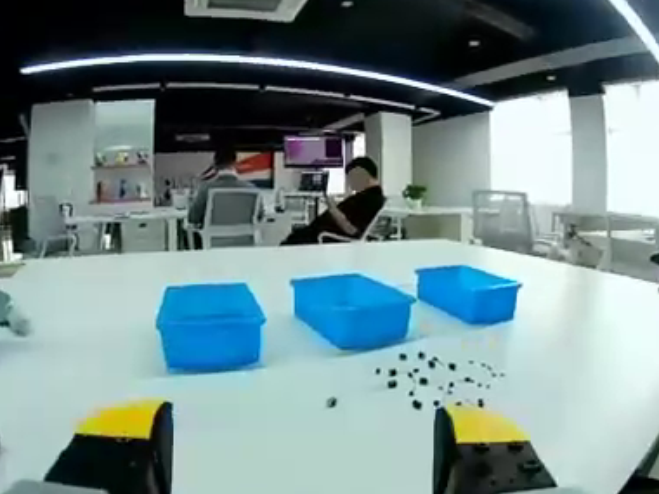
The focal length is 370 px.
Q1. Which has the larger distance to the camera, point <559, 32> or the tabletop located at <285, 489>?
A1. Point <559, 32>

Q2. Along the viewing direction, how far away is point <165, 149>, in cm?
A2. 459.0 cm

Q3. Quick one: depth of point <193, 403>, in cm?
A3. 29.9 cm

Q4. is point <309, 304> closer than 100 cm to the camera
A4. Yes

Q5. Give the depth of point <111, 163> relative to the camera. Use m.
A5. 3.459 m

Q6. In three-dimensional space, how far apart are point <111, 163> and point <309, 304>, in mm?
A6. 3913 mm

